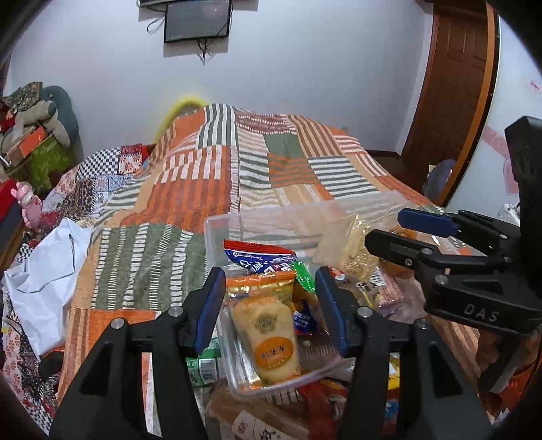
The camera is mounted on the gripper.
Distance (the orange rice-cracker packet at pixel (x=267, y=338), the green packet at pixel (x=203, y=366)) (centimetres)	6.7
the orange rice-cracker packet at pixel (x=267, y=338) depth (centimetres)	12.8
distance camera to the green packet at pixel (x=203, y=366) (centimetres)	13.5
nearer to lens (the spot at (x=305, y=49) / the spot at (x=440, y=209))	spot at (x=440, y=209)
nearer item, the spot at (x=373, y=300) vs the spot at (x=206, y=314)	spot at (x=206, y=314)
